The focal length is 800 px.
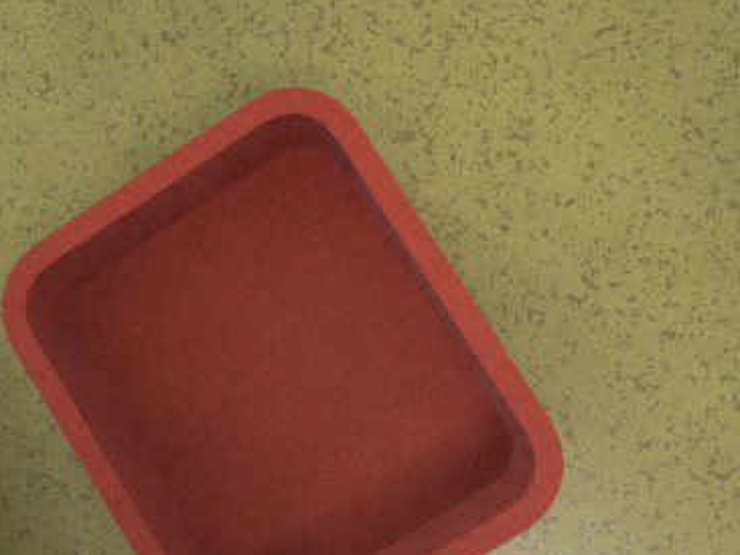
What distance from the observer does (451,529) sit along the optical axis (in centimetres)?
15.3

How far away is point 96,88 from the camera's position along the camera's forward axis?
0.595 feet

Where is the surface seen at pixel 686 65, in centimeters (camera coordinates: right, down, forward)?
(6.6, -4.4, 18.1)

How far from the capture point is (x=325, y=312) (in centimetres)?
17.3

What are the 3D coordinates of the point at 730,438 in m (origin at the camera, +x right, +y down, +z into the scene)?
(0.075, 0.034, 0.173)

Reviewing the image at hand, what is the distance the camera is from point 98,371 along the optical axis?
0.171 m

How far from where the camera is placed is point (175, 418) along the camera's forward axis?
0.562 feet

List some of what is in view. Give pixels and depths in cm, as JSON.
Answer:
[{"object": "tray", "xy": [282, 375], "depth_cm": 17.2}]

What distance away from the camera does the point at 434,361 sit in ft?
0.565

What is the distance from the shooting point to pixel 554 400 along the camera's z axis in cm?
17.4

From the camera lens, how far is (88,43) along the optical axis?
0.182 meters
